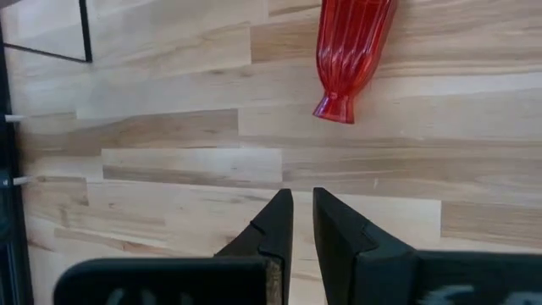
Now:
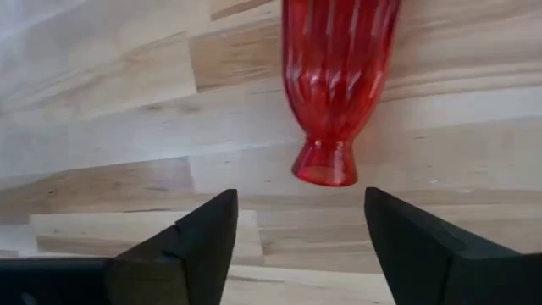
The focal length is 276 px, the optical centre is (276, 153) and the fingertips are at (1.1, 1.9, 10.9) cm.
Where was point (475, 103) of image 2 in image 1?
[433, 83]
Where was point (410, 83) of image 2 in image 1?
[393, 68]
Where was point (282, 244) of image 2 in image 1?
[297, 173]
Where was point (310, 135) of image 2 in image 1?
[328, 90]
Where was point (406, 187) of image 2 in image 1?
[384, 135]
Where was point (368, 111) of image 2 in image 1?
[366, 79]
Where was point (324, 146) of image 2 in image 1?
[336, 97]
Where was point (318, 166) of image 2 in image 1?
[331, 109]
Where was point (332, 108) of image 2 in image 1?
[344, 73]
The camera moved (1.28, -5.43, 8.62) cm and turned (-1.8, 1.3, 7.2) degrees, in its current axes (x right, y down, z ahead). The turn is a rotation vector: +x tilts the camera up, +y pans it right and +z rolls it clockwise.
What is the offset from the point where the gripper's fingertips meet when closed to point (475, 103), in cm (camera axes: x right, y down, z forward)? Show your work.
Same point in image 1: (433, 83)
Lens distortion: small
Without the rotation = (433, 83) rotated by (1.8, -1.3, -7.2) degrees = (416, 56)
Parallax in x = 416 − 475 = -59 px
Pixels from centre = 416 − 276 = 140 px
Depth = (focal length × move right − pixels from centre × move ahead) ÷ parallax = (276 × 1.28 − 140 × 8.62) ÷ (-59) = (353.28 − 1206.8) ÷ (-59) = -853.52 ÷ (-59) = 14.5 cm
Right of the camera = (x − centre x) × depth ÷ focal length = (475 − 276) × 14.5 ÷ 276 = 10.5 cm
Down from the camera = (y − centre y) × depth ÷ focal length = (103 − 153) × 14.5 ÷ 276 = -2.6 cm
Offset = (right, down, depth) − fingertips = (10.5, -2.6, 14.5) − (1.1, 1.9, 10.9) = (9.4, -4.5, 3.6) cm
Between the fingers? no
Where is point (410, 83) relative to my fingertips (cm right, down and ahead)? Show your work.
Same point in image 1: (393, 68)
Lens distortion: small
Without the rotation = (393, 68) rotated by (1.8, -1.3, -7.2) degrees = (375, 46)
Parallax in y = 46 − 83 = -37 px
Pixels from centre = 46 − 153 = -107 px
Depth = (focal length × move down − pixels from centre × move ahead) ÷ parallax = (276 × (-5.43) − (-107) × 8.62) ÷ (-37) = (-1498.68 − (-922.34)) ÷ (-37) = -576.34 ÷ (-37) = 15.6 cm
Right of the camera = (x − centre x) × depth ÷ focal length = (410 − 276) × 15.6 ÷ 276 = 7.6 cm
Down from the camera = (y − centre y) × depth ÷ focal length = (83 − 153) × 15.6 ÷ 276 = -4.0 cm
Offset = (right, down, depth) − fingertips = (7.6, -4.0, 15.6) − (1.1, 1.9, 10.9) = (6.5, -5.9, 4.7) cm
Between the fingers? no
